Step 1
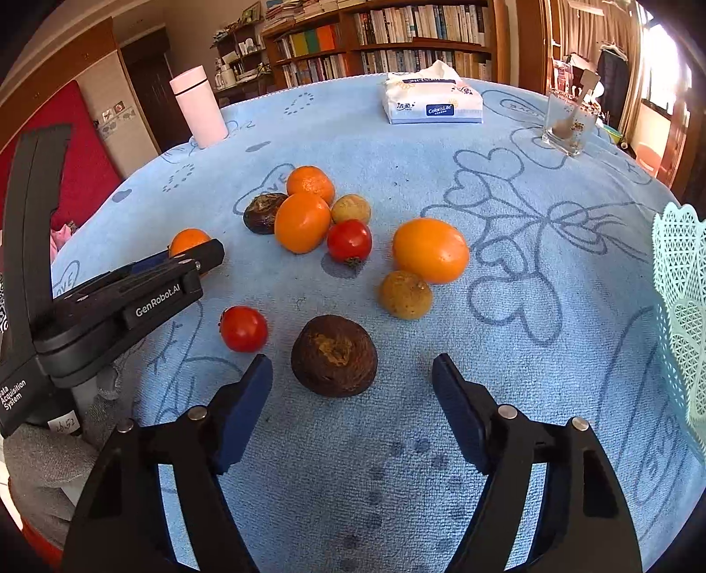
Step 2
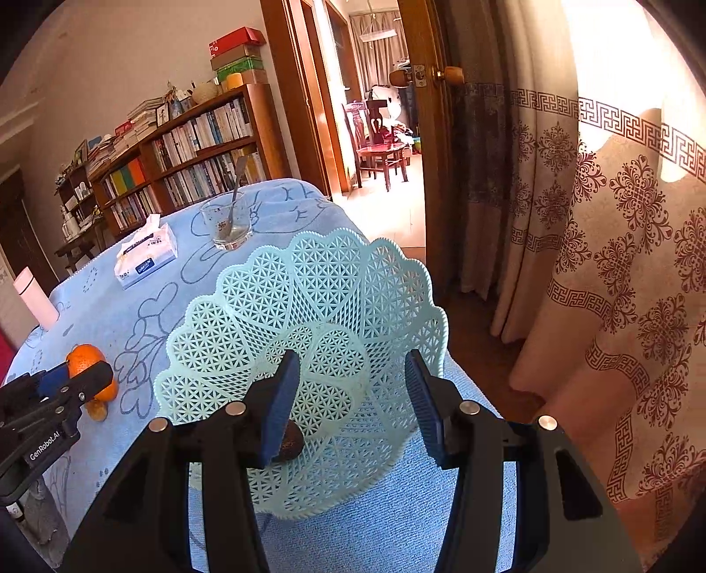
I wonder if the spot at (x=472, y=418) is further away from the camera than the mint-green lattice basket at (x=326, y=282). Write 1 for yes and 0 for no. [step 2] 0
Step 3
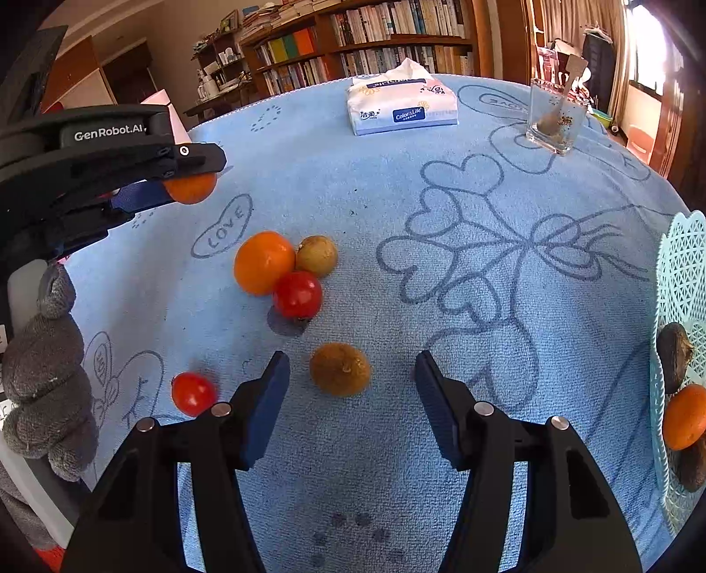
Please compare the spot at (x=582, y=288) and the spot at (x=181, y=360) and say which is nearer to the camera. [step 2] the spot at (x=181, y=360)
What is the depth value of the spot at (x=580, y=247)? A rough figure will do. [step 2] about 38 cm
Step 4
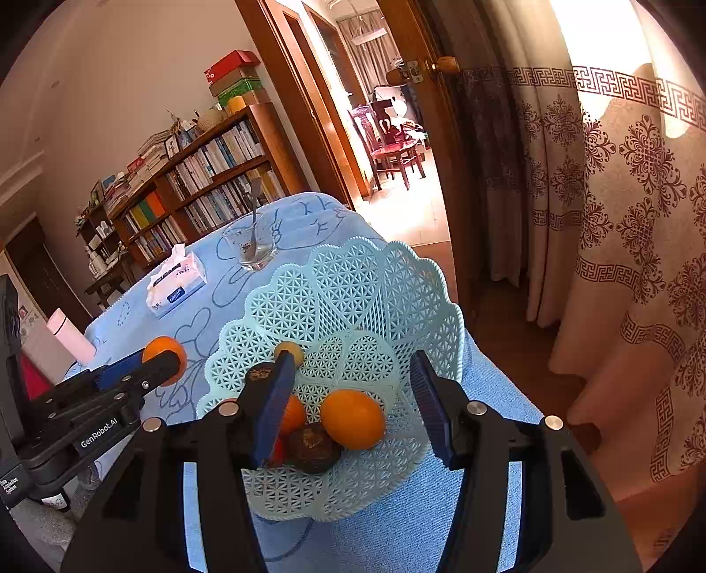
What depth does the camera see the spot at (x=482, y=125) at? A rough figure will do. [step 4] about 70 cm
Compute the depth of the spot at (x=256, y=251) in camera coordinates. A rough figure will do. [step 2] about 24 cm
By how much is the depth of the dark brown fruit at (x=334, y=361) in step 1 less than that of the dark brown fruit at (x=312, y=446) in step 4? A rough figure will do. 4 cm
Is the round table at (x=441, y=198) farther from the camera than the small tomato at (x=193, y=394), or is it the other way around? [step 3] the round table
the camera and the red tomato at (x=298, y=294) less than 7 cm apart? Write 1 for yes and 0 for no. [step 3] 0
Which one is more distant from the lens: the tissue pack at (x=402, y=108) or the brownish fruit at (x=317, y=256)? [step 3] the tissue pack
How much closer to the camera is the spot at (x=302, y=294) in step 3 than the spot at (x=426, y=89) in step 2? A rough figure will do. 32 cm
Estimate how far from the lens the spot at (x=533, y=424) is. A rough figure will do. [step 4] about 7 cm
